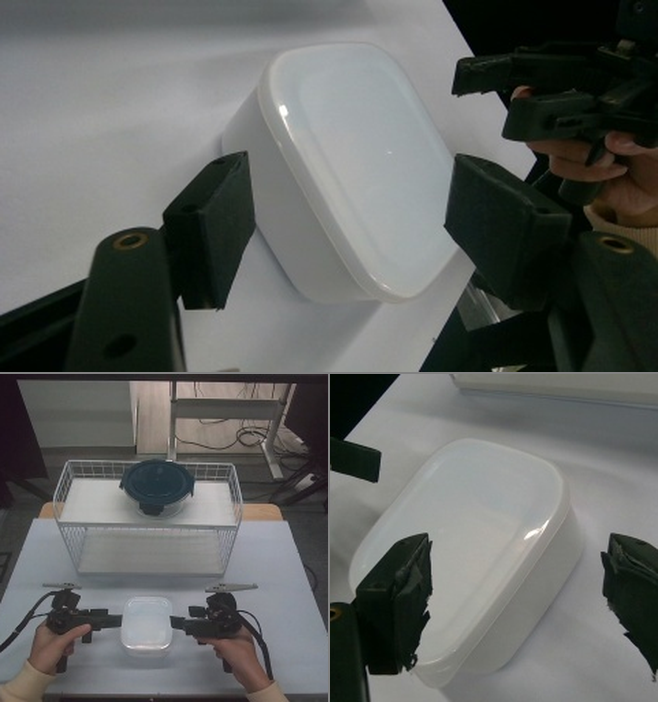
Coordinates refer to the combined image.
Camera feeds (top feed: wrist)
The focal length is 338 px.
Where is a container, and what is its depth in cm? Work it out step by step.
Pixel: (350, 170)
Edges: (277, 56), (415, 297)
Apparent size = √((415 − 277)² + (297 − 56)²) = 278 px
True size ≈ 11.6 cm
Depth = focal length × true size ÷ apparent size = 338 × 11.6 ÷ 278 = 14.1 cm
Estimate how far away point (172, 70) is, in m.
0.181
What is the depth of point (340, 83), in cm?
16.1
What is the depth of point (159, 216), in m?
0.150
